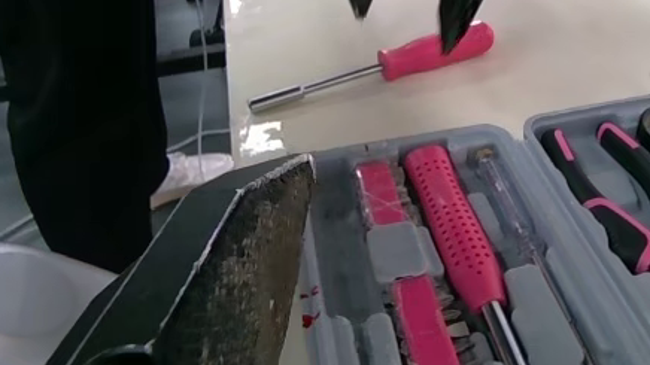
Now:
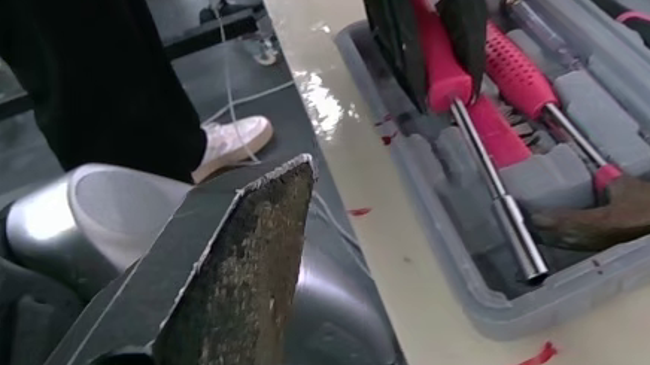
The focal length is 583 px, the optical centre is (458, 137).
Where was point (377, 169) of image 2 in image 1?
[294, 341]
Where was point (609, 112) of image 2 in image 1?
[555, 328]
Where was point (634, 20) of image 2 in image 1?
[602, 209]
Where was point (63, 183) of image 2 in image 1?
out of view
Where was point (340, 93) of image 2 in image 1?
hidden
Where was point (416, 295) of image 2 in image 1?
out of view
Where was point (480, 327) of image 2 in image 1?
out of view
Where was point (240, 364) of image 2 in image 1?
on the gripper
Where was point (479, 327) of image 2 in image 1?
out of view
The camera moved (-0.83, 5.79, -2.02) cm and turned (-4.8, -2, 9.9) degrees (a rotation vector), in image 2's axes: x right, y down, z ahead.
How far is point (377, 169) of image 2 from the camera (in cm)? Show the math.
Match in image 1: (294, 341)
Lens distortion: small
With the camera's turn undone = (294, 341) rotated by (4.8, 2, -9.9) degrees = (352, 309)
Parallax in y = 309 - 169 = 140 px
Pixels from centre = 309 - 137 = 172 px
Depth = (focal length * move down - pixels from centre * move ahead) / parallax = (583 * 5.79 - 172 * (-2.02)) / 140 = (3375.57 - (-347.44)) / 140 = 3723.01 / 140 = 26.6 cm
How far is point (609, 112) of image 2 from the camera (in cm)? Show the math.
Match in image 1: (555, 328)
Lens distortion: small
With the camera's turn undone = (555, 328) rotated by (4.8, 2, -9.9) degrees = (600, 256)
Parallax in y = 256 - 112 = 144 px
Pixels from centre = 256 - 137 = 119 px
Depth = (focal length * move down - pixels from centre * move ahead) / parallax = (583 * 5.79 - 119 * (-2.02)) / 144 = (3375.57 - (-240.38)) / 144 = 3615.95 / 144 = 25.1 cm
